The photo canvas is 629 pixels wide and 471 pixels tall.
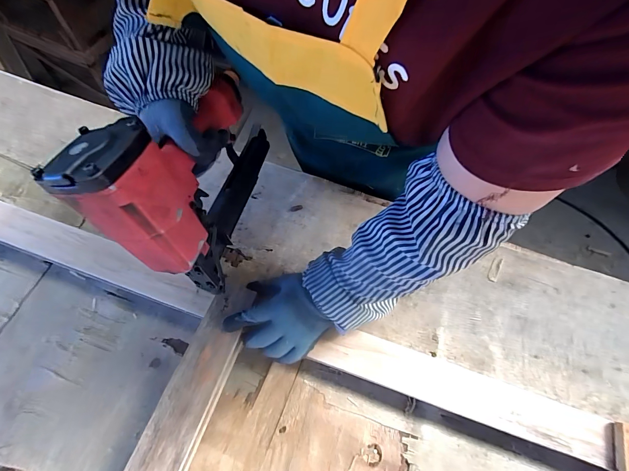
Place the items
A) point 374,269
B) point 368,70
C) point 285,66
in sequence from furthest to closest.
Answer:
point 374,269 > point 285,66 > point 368,70

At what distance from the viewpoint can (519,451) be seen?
0.435 meters

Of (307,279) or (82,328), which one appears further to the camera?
(82,328)

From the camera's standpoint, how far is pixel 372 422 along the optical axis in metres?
0.453

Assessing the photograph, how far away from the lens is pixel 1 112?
25.78 inches

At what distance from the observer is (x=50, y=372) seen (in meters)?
0.464

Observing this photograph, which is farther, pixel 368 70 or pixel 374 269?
pixel 374 269

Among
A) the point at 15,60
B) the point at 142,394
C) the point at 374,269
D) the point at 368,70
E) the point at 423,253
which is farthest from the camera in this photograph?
the point at 15,60

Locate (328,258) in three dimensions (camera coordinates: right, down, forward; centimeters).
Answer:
(1.9, 3.1, 42.0)

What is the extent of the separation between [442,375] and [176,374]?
1.234 ft

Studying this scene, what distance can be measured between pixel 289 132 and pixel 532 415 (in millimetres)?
595

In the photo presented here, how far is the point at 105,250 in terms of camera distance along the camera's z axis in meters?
0.502

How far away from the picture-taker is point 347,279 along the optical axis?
39.1 cm

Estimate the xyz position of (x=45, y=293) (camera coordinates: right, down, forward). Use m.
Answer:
(-0.436, 0.093, 0.514)

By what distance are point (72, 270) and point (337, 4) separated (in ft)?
1.854

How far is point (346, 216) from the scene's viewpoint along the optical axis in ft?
1.949

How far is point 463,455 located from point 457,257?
1.105 ft

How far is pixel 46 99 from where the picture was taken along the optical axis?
665 mm

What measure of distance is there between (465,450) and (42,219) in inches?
29.05

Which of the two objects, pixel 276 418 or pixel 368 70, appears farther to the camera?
pixel 276 418

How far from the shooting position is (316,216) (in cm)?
58.7

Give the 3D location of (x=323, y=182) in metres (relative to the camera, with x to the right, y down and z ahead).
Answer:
(0.018, -0.103, 0.621)

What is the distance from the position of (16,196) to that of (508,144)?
2.528ft
